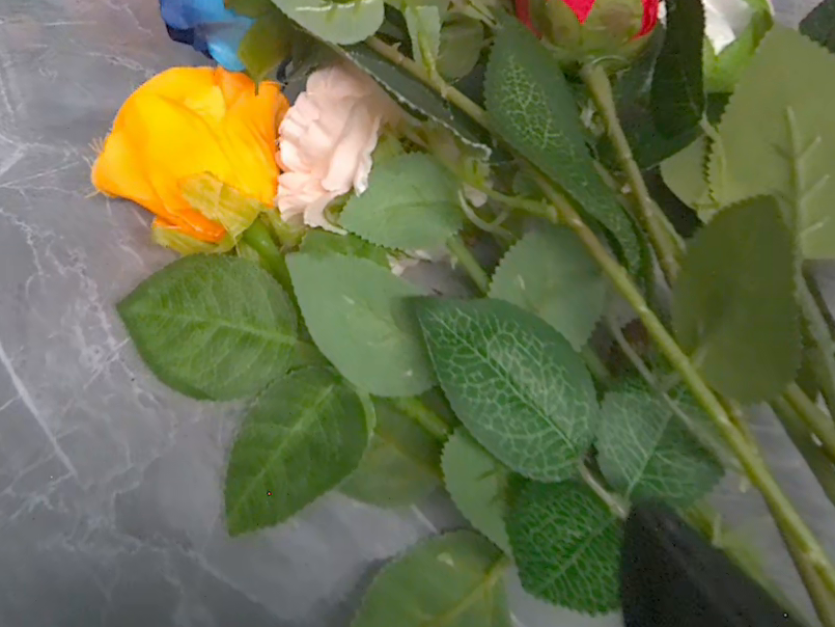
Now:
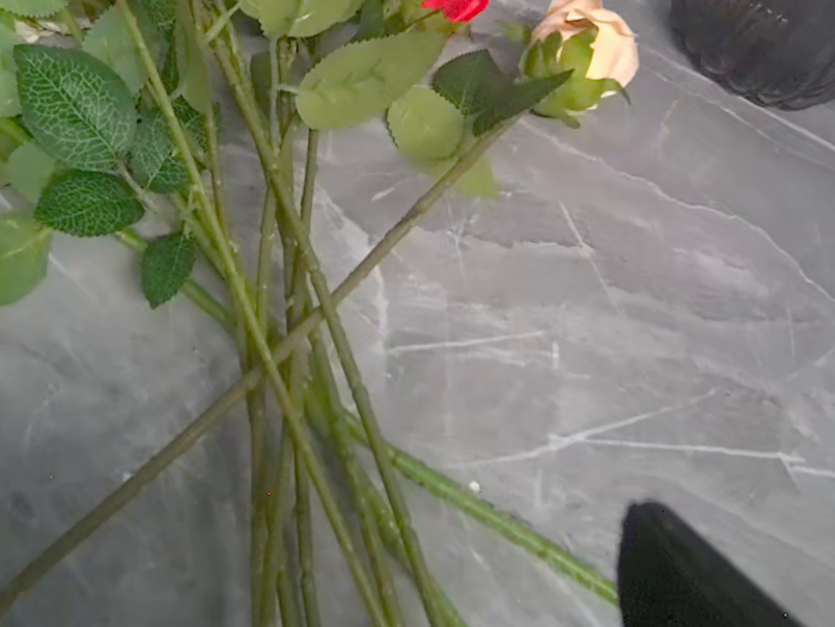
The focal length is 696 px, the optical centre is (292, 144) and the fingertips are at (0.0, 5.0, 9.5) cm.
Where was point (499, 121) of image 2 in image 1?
out of view
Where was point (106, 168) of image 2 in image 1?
[569, 475]
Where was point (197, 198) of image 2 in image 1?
[722, 515]
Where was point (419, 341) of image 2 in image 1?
out of view
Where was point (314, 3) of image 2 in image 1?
[823, 205]
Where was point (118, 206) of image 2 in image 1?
[608, 540]
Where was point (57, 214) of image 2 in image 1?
[543, 570]
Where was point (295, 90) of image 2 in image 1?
out of view
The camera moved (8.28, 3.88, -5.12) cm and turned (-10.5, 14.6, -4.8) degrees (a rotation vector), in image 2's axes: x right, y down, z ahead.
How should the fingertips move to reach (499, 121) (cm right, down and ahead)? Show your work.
Match in image 1: out of view, so can't triangulate
Estimated depth ≈ 28.8 cm
Right of the camera = (x - centre x) * depth / focal length = (499 - 292) * 28.8 / 696 = 8.6 cm
Down from the camera = (y - centre y) * depth / focal length = (121 - 144) * 28.8 / 696 = -1.0 cm
Offset = (right, down, depth) - fingertips = (8.6, -1.0, 28.8) - (0.0, 5.0, 9.5) = (8.6, -6.0, 19.3) cm
Between the fingers? no
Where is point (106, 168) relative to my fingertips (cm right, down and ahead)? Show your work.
Match in image 1: (569, 475)
Lens distortion: small
With the camera's turn undone = (569, 475) rotated by (10.5, -14.6, 4.8) degrees = (348, 327)
Disparity in x = 348 - 106 = 242 px
Pixels from centre = 348 - 292 = 56 px
Depth = (focal length * move right - pixels from centre * move ahead) / disparity = (696 * 8.28 - 56 * (-5.12)) / 242 = (5762.88 - (-286.72)) / 242 = 6049.6 / 242 = 25.0 cm
Right of the camera = (x - centre x) * depth / focal length = (106 - 292) * 25.0 / 696 = -6.7 cm
Down from the camera = (y - centre y) * depth / focal length = (168 - 144) * 25.0 / 696 = 0.9 cm
Offset = (right, down, depth) - fingertips = (-6.7, 0.9, 25.0) - (0.0, 5.0, 9.5) = (-6.7, -4.1, 15.5) cm
Between the fingers? no
